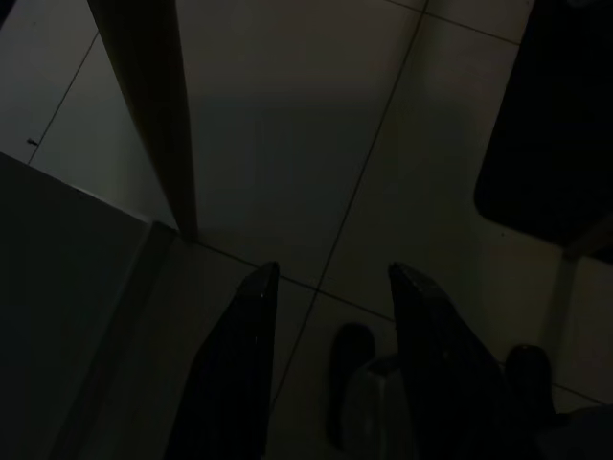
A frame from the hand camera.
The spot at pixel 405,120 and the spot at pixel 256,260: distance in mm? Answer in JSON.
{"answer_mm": 376}
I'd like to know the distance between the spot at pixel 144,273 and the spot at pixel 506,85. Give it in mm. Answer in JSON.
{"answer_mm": 735}
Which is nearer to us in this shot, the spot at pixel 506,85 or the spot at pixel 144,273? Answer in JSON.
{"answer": "spot at pixel 144,273"}
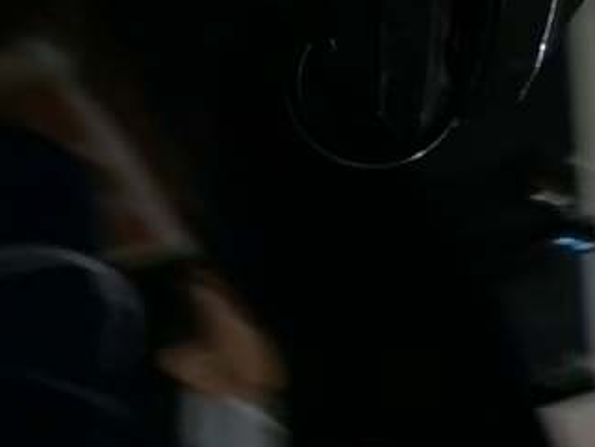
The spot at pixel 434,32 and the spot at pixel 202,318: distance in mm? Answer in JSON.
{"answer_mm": 1057}
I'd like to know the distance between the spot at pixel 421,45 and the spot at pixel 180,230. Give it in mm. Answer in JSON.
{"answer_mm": 1004}
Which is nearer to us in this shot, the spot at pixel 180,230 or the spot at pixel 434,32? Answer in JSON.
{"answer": "spot at pixel 434,32"}
